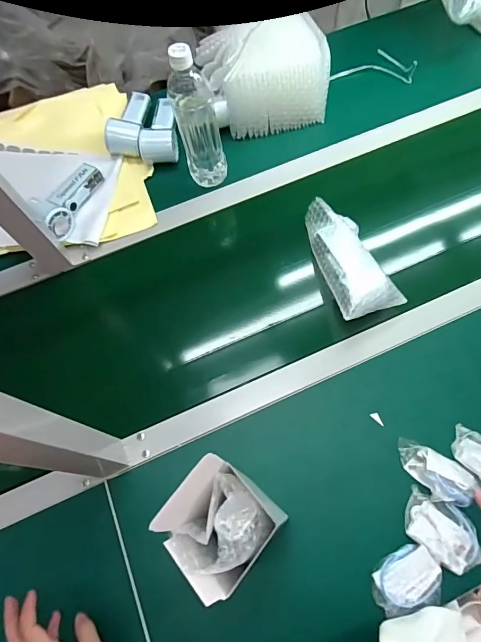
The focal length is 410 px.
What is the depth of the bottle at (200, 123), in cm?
64.0
